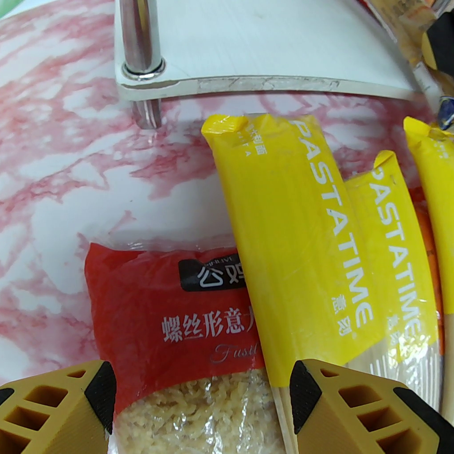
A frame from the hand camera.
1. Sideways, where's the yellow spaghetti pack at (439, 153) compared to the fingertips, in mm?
right by 195
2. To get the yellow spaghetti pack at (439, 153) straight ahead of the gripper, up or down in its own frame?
up
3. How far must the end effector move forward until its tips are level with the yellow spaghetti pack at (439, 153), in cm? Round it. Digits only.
11
